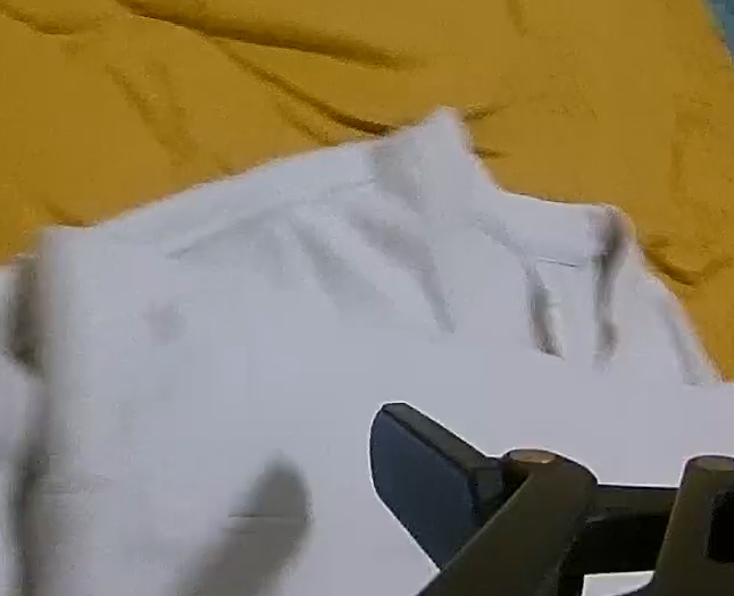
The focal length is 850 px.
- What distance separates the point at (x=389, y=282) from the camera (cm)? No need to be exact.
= 23
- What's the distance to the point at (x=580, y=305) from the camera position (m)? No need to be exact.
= 0.34
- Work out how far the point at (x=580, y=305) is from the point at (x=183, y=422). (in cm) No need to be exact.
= 22
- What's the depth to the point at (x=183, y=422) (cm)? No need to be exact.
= 16
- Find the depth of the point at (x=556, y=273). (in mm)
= 329
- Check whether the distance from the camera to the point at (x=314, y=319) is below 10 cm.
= No
